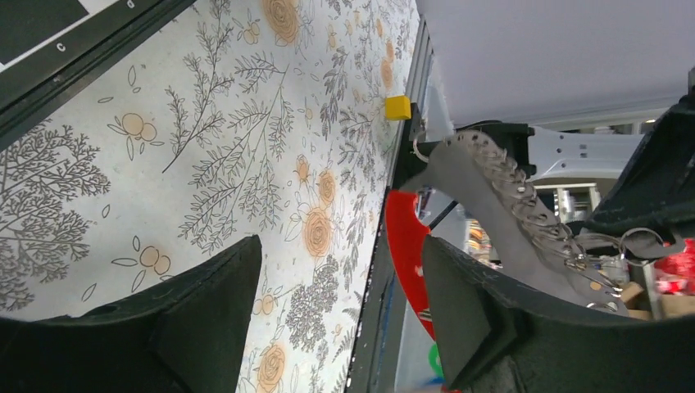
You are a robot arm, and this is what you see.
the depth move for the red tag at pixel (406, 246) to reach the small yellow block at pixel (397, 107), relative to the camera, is farther
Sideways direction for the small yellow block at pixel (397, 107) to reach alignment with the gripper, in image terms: left.
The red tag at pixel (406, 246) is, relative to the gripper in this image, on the right.
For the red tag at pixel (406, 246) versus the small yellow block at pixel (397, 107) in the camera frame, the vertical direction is down.
